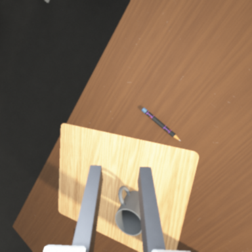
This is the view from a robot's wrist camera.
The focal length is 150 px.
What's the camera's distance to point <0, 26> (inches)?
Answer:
67.8 inches
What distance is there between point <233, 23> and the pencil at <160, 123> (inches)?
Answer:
9.4 inches
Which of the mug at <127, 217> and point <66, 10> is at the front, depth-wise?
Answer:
the mug at <127, 217>
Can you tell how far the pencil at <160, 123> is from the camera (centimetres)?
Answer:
35.8 centimetres
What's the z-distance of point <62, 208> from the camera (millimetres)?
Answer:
526 millimetres
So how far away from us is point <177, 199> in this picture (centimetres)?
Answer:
38.4 centimetres
